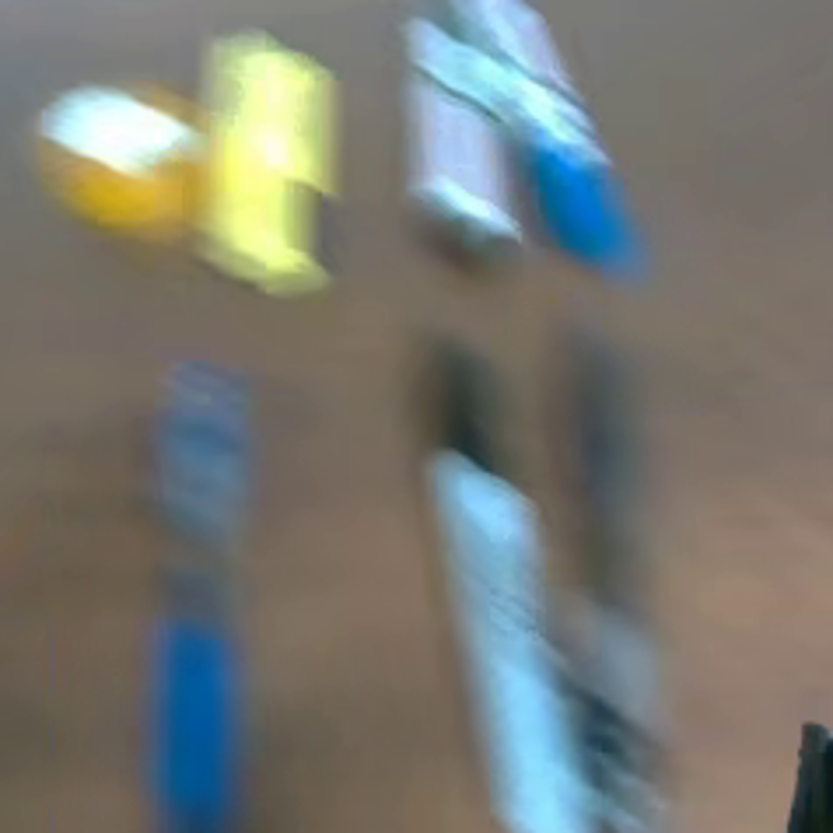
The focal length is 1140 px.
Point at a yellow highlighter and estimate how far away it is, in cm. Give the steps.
Location: (271, 92)
Edge pixels: (207, 160), (333, 165)
Size in the image = √((333 − 207)² + (165 − 160)²) = 126 px
Physical size ≈ 4.4 cm
Distance = focal length × physical size ÷ size in the image = 1140 × 4.4 ÷ 126 = 39.8 cm
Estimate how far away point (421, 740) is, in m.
0.242
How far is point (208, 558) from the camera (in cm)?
29.1
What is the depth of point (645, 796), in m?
0.222
